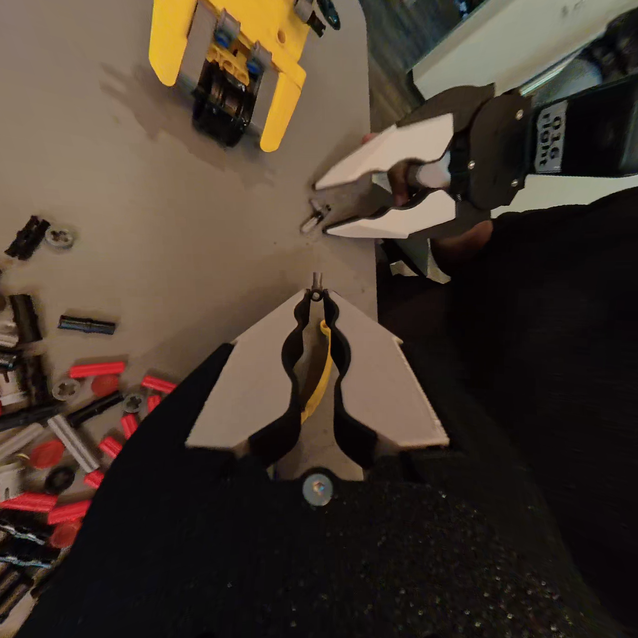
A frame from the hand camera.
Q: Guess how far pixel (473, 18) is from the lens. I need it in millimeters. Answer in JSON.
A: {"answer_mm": 1925}
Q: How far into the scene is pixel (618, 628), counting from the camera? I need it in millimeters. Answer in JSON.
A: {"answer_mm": 157}
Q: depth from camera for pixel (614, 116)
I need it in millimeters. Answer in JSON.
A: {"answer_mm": 133}
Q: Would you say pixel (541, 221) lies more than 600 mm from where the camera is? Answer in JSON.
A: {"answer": false}
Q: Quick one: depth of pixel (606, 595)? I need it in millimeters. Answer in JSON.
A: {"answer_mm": 162}
